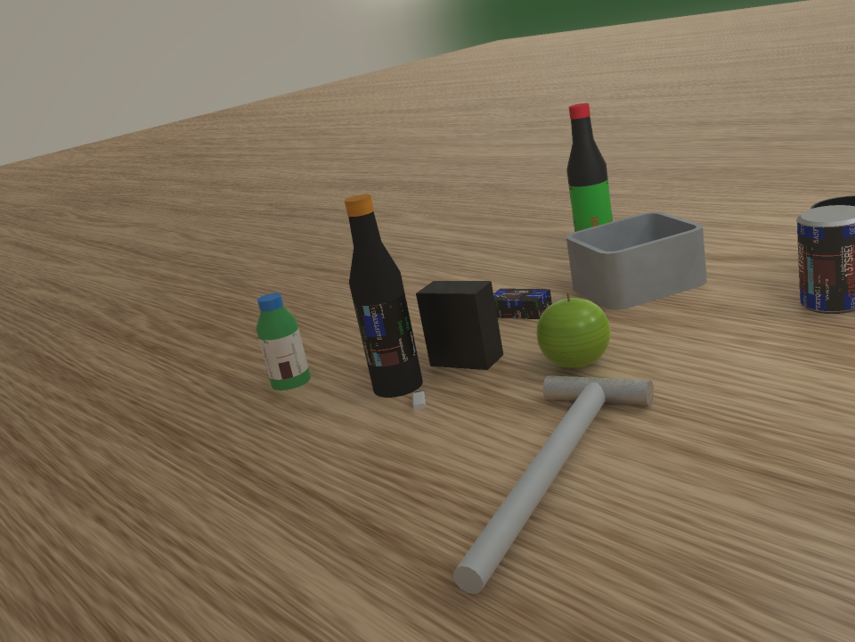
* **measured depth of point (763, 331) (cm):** 100.0
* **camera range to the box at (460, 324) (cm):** 103.3
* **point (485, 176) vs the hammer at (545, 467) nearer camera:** hammer at (545, 467)
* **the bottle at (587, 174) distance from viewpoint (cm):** 131.2
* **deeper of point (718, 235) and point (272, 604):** point (718, 235)
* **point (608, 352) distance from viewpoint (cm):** 102.3
